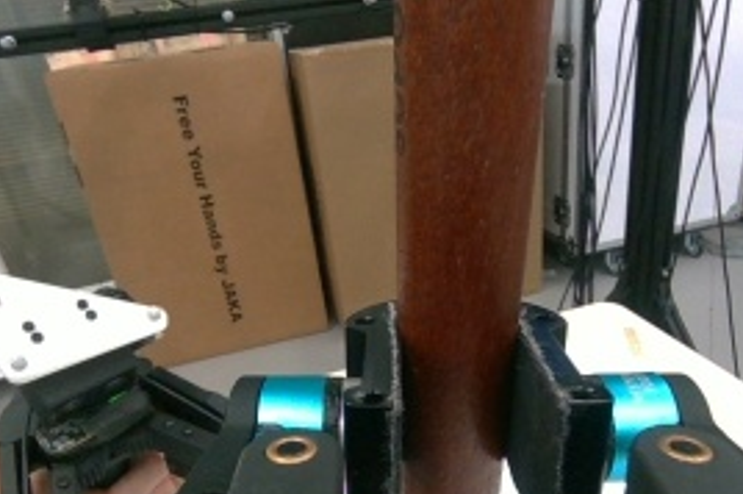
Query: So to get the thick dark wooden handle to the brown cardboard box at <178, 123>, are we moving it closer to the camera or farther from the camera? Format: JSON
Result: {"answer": "farther"}
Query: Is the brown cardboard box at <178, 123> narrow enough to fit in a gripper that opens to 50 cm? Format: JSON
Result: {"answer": false}
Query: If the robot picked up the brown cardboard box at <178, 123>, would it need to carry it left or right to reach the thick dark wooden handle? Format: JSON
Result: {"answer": "right"}
